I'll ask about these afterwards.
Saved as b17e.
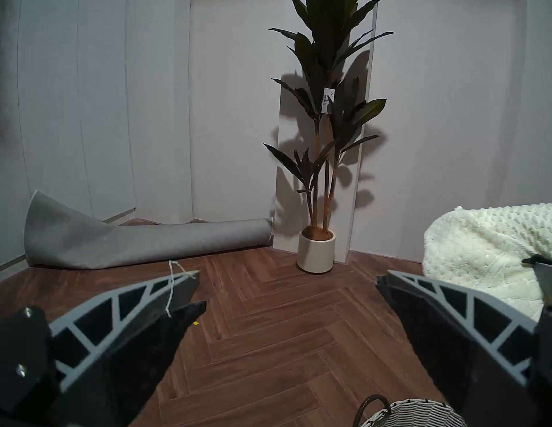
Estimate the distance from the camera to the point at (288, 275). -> about 5.4 ft
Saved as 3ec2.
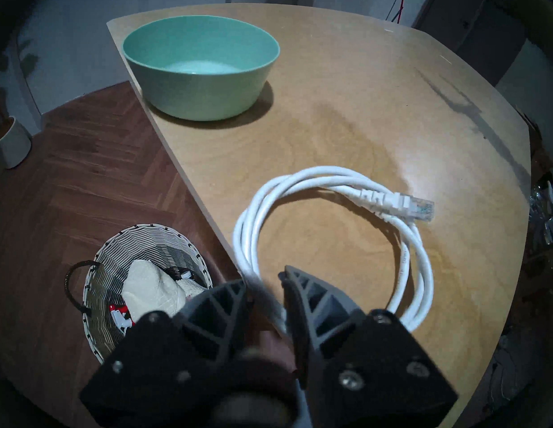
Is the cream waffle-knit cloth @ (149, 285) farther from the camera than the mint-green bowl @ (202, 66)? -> yes
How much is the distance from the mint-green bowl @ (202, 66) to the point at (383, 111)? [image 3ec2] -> about 0.7 ft
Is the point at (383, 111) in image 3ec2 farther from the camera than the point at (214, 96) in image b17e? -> no
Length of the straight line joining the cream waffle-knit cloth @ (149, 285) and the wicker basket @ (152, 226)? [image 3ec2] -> about 0.5 ft
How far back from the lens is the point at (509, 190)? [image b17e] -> about 4.3 ft
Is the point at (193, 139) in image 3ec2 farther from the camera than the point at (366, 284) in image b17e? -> no
